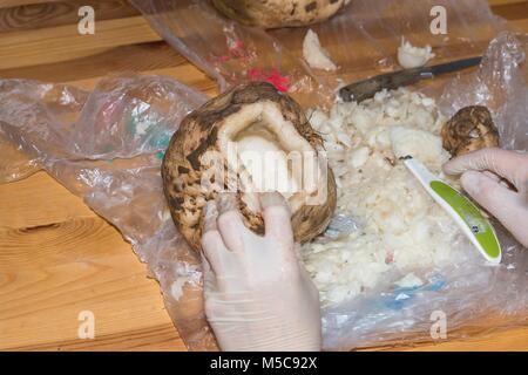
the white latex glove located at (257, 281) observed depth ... 121 centimetres
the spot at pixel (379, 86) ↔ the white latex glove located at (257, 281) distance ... 40 centimetres
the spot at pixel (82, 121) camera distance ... 145 centimetres
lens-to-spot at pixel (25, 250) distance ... 138 centimetres
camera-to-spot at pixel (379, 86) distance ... 149 centimetres
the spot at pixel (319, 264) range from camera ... 134 centimetres
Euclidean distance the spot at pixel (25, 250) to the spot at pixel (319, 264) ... 36 centimetres
